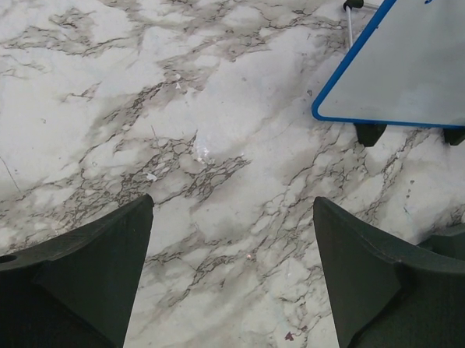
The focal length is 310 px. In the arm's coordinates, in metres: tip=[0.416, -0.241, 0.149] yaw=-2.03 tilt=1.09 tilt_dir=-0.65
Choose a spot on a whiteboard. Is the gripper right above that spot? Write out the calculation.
Whiteboard: at (417, 68)
Spot straight below the gripper: (187, 211)
Gap right in the image ≈ 0.179 m
Gap up in the image ≈ 0.122 m
Image right, in the arm's axes = (cos(yaw), sin(yaw)) = (cos(-2.03), sin(-2.03)) = (-0.443, -0.896)
Image up, in the arm's axes = (-sin(yaw), cos(yaw)) = (0.896, -0.443)
Move = gap right × image right + gap up × image up = 0.179 × (-0.443, -0.896) + 0.122 × (0.896, -0.443) = (0.030, -0.214) m
New position = tip + move = (0.416, -0.241) + (0.030, -0.214) = (0.446, -0.455) m
Length of the move = √(0.030² + (-0.214)²) = 0.216 m
Lined up (within 0.02 m)? 0.216 ≥ 0.02, so no
